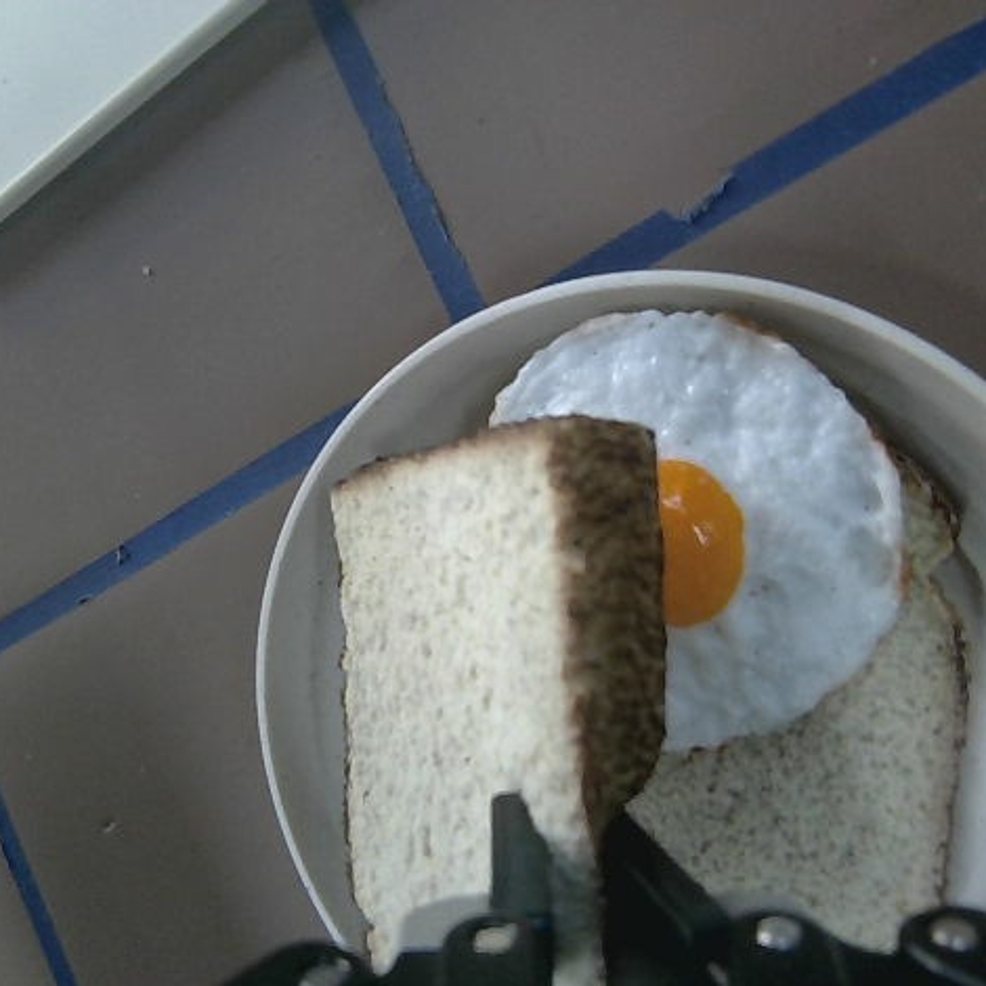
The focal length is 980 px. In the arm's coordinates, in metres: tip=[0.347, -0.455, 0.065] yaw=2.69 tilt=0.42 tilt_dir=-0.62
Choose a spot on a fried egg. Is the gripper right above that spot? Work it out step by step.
Fried egg: pixel (747, 504)
Where the gripper would land: (657, 758)
Gap right in the picture ≈ 0.021 m
Gap up in the picture ≈ 0.055 m
Picture right, in the arm's axes = (cos(yaw), sin(yaw)) = (cos(2.69), sin(2.69)) = (-0.900, 0.436)
Picture up, in the arm's axes = (-sin(yaw), cos(yaw)) = (-0.436, -0.900)
Move = gap right × picture right + gap up × picture up = 0.021 × (-0.900, 0.436) + 0.055 × (-0.436, -0.900) = (-0.043, -0.040) m
Goal = tip + move = (0.347, -0.455) + (-0.043, -0.040) = (0.304, -0.495) m
Distance to move = √((-0.043)² + (-0.040)²) = 0.059 m
Lined up (within 0.02 m)? 0.059 ≥ 0.02, so no
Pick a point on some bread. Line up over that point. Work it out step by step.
Bread: pixel (475, 716)
Where the gripper would land: (657, 758)
Gap right in the picture ≈ -0.013 m
Gap up in the picture ≈ 0.024 m
Picture right, in the arm's axes = (cos(yaw), sin(yaw)) = (cos(2.69), sin(2.69)) = (-0.900, 0.436)
Picture up, in the arm's axes = (-sin(yaw), cos(yaw)) = (-0.436, -0.900)
Move = gap right × picture right + gap up × picture up = -0.013 × (-0.900, 0.436) + 0.024 × (-0.436, -0.900) = (0.001, -0.027) m
Goal = tip + move = (0.347, -0.455) + (0.001, -0.027) = (0.348, -0.482) m
Distance to move = √(0.001² + (-0.027)²) = 0.027 m
Lined up before the move (within 0.02 m)? 0.027 ≥ 0.02, so no
